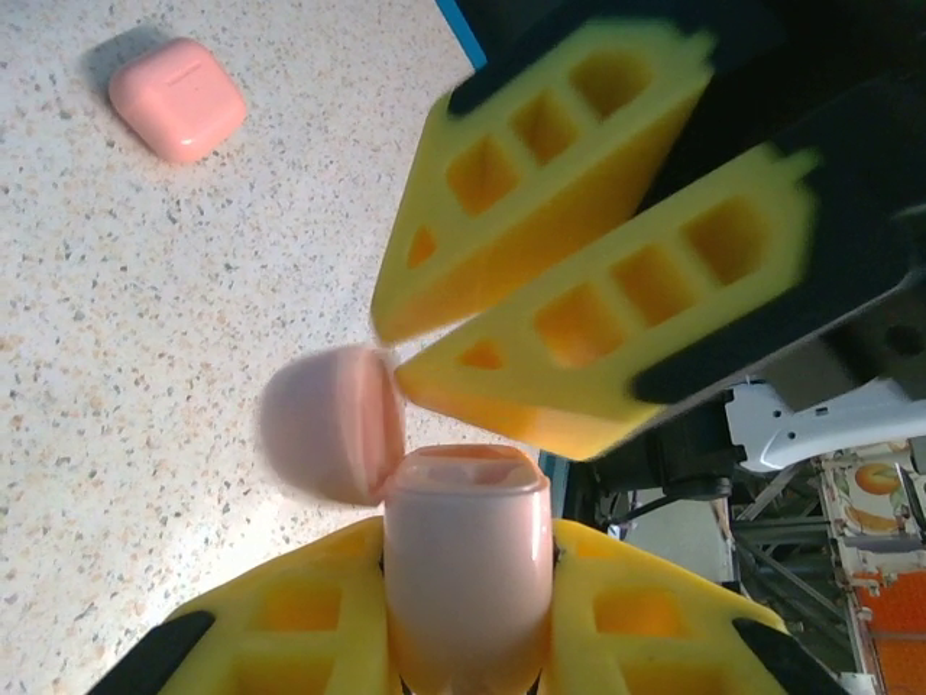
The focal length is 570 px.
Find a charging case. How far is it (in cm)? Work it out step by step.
Pixel: (466, 594)
Edge pixels: (382, 569), (553, 569)
Apparent size = 553 − 382 = 171 px
Real size ≈ 2.1 cm
Distance from the camera = focal length × real size / apparent size = 570 × 2.1 / 171 = 7.0 cm
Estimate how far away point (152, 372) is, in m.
0.225
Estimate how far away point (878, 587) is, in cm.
292.5
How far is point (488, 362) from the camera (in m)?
0.083
